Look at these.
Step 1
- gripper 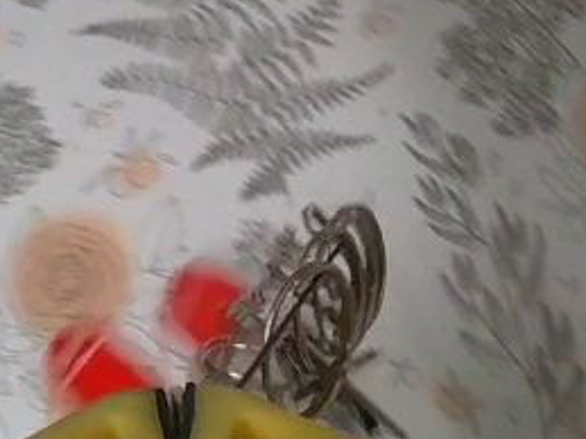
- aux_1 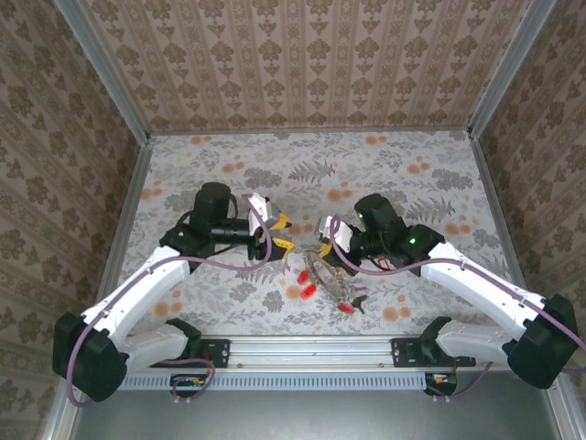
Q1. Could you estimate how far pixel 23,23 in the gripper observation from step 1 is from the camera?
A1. Roughly 306 millimeters.

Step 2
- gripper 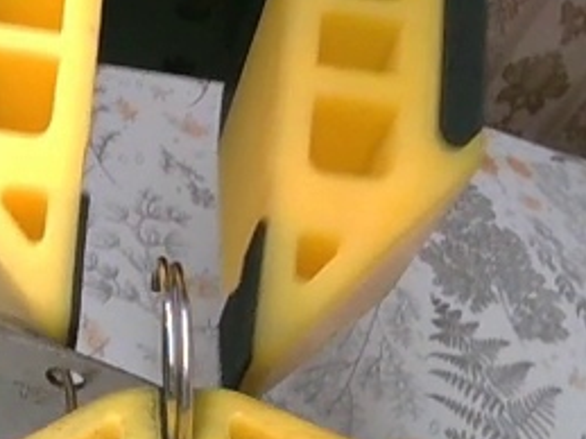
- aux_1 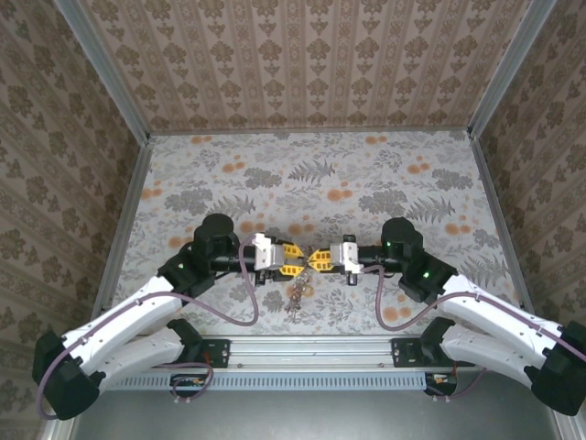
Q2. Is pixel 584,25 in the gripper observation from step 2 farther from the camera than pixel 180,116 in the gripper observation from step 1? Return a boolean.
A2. True

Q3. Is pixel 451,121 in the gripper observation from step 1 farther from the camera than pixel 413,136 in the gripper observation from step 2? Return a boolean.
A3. True

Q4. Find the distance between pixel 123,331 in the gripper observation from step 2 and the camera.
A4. Roughly 437 millimeters.

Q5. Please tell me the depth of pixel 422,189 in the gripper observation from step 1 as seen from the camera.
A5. Roughly 299 millimeters.

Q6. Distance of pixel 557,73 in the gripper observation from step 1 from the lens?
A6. Roughly 315 millimeters.

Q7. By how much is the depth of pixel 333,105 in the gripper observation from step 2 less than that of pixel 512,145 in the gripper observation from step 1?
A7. 197 millimeters.

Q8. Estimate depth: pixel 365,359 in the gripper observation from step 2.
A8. Roughly 504 millimeters.

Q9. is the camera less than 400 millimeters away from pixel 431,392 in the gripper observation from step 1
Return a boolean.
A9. True

